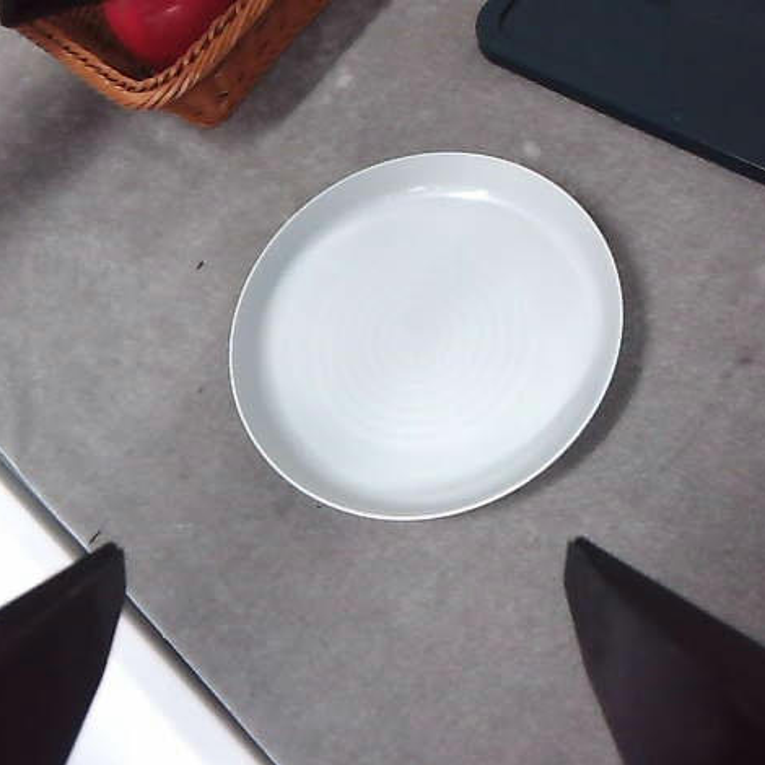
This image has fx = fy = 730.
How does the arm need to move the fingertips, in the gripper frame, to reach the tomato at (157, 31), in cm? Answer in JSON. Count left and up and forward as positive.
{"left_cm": 10.9, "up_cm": 11.0, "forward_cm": 37.0}
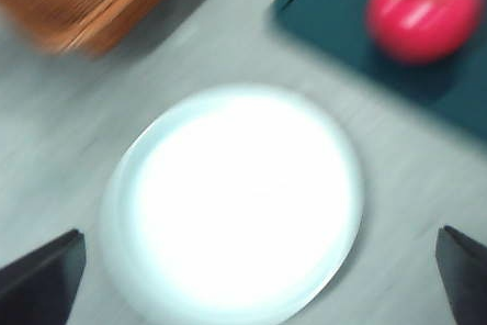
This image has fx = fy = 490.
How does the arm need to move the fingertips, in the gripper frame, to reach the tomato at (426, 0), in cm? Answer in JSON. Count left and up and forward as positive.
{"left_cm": -11.8, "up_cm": 2.6, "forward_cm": 26.0}
